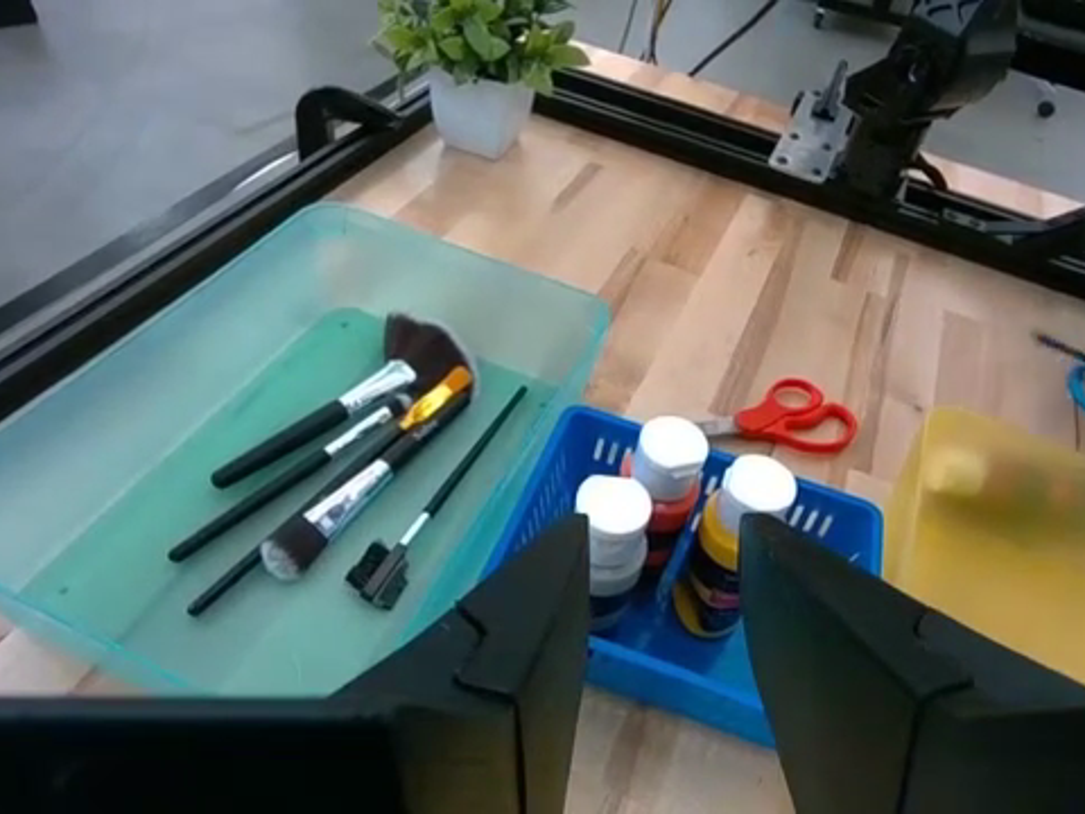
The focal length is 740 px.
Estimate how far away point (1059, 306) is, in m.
0.580
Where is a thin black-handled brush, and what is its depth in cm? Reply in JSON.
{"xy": [376, 577], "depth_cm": 32.6}
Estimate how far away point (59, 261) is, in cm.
171.3
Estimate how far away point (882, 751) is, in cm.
6.4
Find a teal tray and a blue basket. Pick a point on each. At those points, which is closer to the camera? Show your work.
Teal tray: pixel (48, 516), depth: about 31.3 cm
Blue basket: pixel (676, 670), depth: about 26.6 cm
Comparison: 26.6 < 31.3
Closer: blue basket
